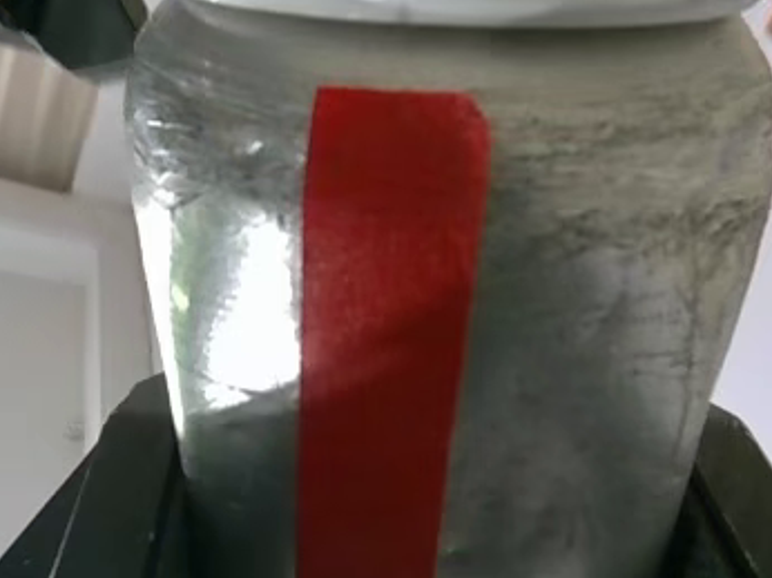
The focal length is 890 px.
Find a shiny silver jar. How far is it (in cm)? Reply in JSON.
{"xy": [445, 355], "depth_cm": 5.8}
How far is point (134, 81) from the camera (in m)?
0.065
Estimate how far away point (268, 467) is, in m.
0.064
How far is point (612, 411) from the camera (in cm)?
6.1
